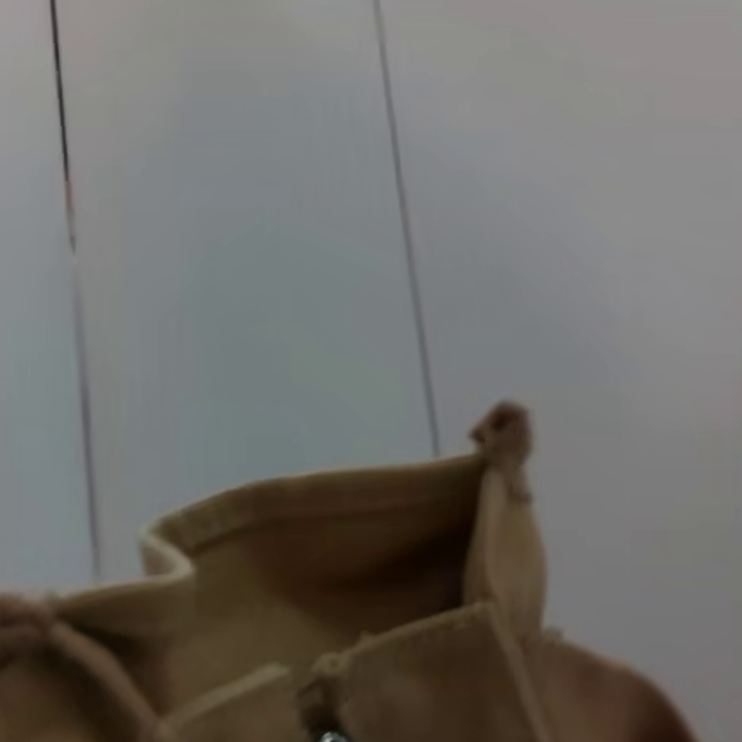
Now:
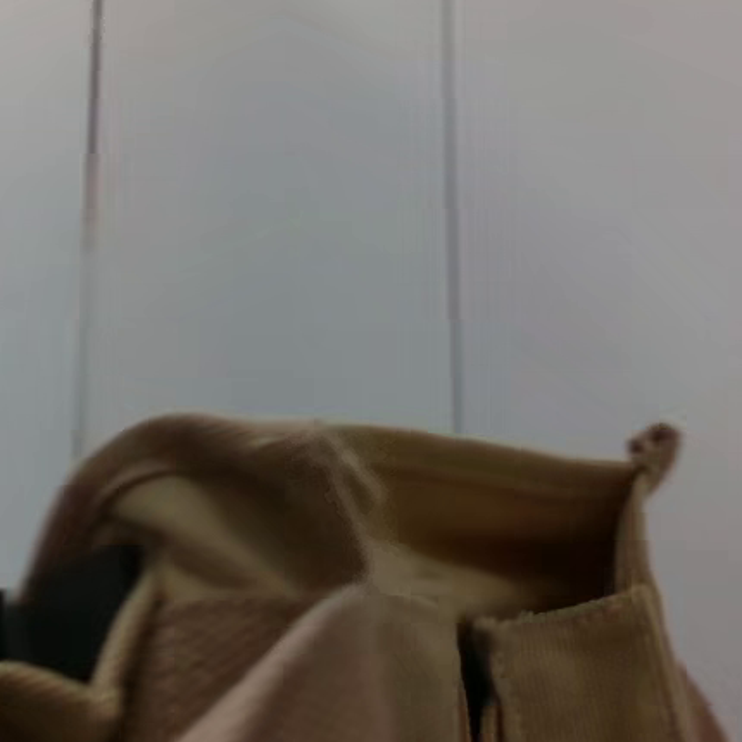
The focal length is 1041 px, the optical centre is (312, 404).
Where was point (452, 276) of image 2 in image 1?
[422, 254]
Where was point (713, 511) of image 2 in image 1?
[668, 441]
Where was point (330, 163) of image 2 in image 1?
[300, 159]
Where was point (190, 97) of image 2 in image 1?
[165, 109]
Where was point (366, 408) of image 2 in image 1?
[358, 382]
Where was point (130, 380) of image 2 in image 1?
[141, 379]
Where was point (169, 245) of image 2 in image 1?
[163, 251]
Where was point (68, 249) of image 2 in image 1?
[69, 263]
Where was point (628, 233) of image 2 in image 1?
[572, 200]
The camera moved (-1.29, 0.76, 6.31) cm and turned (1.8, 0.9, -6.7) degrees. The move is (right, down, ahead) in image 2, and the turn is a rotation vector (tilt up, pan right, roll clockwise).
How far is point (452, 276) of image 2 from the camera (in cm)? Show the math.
In image 1: (422, 254)
Lens distortion: small
Corrected for the turn = (422, 254) rotated by (-1.8, -0.9, 6.7) degrees = (420, 300)
Shift in x = 420 - 452 = -32 px
Pixels from centre = 420 - 312 = 108 px
Depth = (focal length · move right - pixels from centre · move ahead) / shift = (1041 · (-1.29) - 108 · 6.31) / (-32) = (-1342.89 - 681.48) / (-32) = -2024.37 / (-32) = 63.3 cm
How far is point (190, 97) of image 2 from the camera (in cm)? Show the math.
In image 1: (165, 109)
Lens distortion: small
Corrected for the turn = (165, 109) rotated by (-1.8, -0.9, 6.7) degrees = (183, 127)
Shift in y = 127 - 97 = 30 px
Pixels from centre = 127 - 404 = -277 px
Depth = (focal length · move down - pixels from centre · move ahead) / shift = (1041 · 0.76 - (-277) · 6.31) / 30 = (791.16 - (-1747.87)) / 30 = 2539.03 / 30 = 84.6 cm
